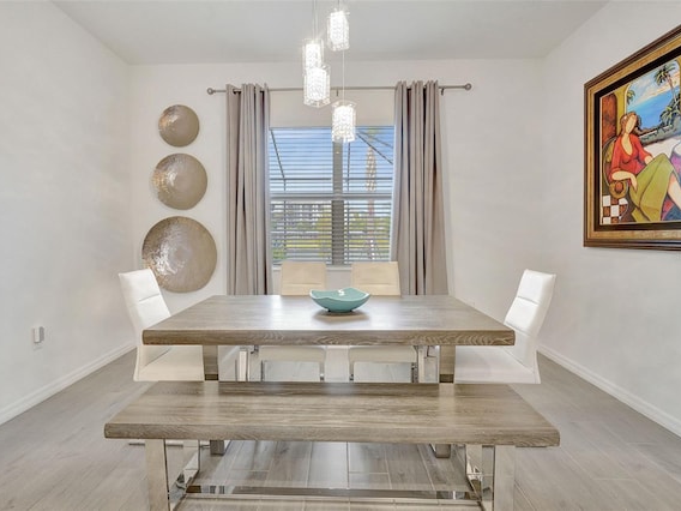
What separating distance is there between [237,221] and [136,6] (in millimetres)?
1771

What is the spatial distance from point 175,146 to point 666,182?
3835 mm

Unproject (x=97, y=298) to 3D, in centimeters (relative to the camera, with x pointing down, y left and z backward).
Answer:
(36, 206, -321)

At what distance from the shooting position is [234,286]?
141 inches

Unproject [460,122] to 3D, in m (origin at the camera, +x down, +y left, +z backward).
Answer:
(-1.26, -1.14, -3.69)

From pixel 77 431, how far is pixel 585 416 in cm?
303

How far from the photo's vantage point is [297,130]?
12.3 feet

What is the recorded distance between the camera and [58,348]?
9.02 ft

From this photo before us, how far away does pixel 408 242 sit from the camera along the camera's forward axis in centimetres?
357

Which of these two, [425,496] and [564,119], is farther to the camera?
[564,119]

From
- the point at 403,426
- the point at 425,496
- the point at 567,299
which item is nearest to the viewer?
the point at 403,426

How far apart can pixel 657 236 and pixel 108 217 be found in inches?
161

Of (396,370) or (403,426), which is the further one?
(396,370)

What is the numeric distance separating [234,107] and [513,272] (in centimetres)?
310

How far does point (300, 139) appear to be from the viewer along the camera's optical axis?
3.76 metres

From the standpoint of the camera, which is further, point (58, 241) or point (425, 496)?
point (58, 241)

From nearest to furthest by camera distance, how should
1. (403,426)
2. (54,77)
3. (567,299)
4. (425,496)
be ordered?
1. (403,426)
2. (425,496)
3. (54,77)
4. (567,299)

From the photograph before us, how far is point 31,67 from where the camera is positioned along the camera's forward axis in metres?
2.50

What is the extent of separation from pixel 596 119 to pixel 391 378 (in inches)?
96.8

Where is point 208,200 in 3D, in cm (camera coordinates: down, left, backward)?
(-54, 130, -375)

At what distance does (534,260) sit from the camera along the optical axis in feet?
12.3

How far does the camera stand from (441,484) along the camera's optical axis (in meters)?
1.77

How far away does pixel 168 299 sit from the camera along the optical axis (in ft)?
12.4
